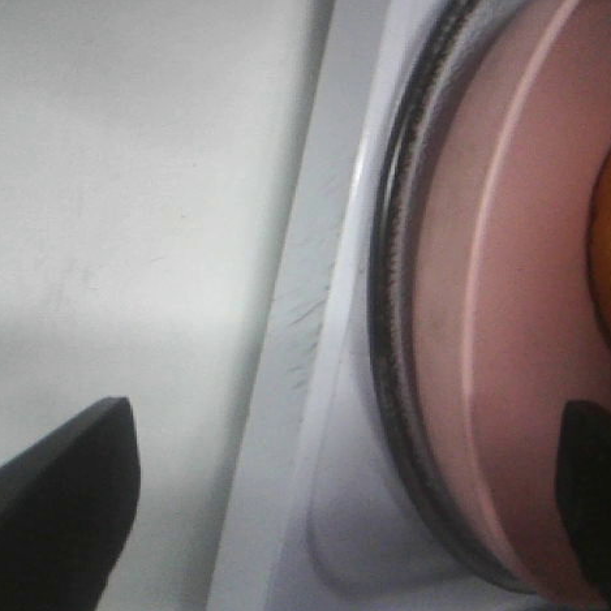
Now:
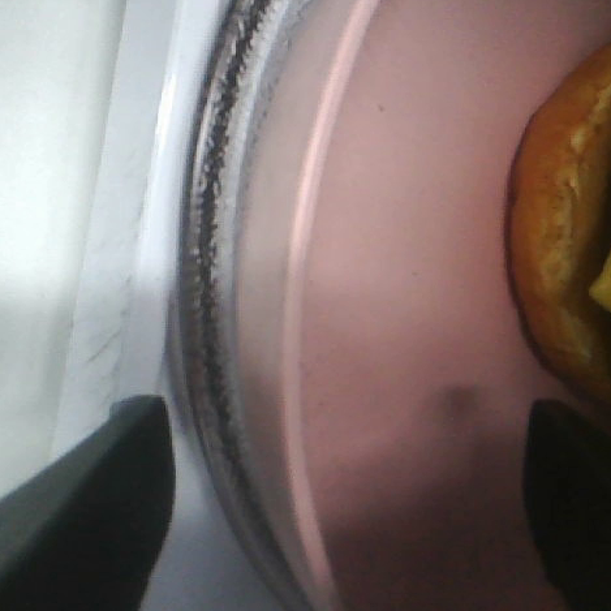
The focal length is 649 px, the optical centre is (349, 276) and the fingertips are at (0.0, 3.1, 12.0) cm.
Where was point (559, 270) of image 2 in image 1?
out of view
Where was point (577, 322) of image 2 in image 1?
out of view
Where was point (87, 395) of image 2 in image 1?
[291, 348]
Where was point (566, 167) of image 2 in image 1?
out of view
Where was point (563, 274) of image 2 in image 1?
out of view
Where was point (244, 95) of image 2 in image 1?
[416, 141]
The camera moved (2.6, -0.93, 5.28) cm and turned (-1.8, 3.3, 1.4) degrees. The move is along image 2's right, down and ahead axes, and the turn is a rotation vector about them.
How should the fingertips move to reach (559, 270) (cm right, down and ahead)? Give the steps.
In image 1: out of view, so can't triangulate
Estimated depth ≈ 15.7 cm
Right of the camera = (x - centre x) · depth / focal length = (559 - 349) · 15.7 / 649 = 5.1 cm
Down from the camera = (y - centre y) · depth / focal length = (270 - 276) · 15.7 / 649 = -0.1 cm
From the fingertips = (right, down, depth) - fingertips = (5.1, -0.1, 15.7) - (0.0, 3.1, 12.0) = (5.1, -3.2, 3.7) cm
Between the fingers? no
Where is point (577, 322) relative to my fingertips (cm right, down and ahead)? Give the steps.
In image 1: out of view, so can't triangulate
Estimated depth ≈ 16.2 cm
Right of the camera = (x - centre x) · depth / focal length = (577 - 349) · 16.2 / 649 = 5.7 cm
Down from the camera = (y - centre y) · depth / focal length = (322 - 276) · 16.2 / 649 = 1.1 cm
From the fingertips = (right, down, depth) - fingertips = (5.7, 1.1, 16.2) - (0.0, 3.1, 12.0) = (5.7, -2.0, 4.2) cm
Between the fingers? no
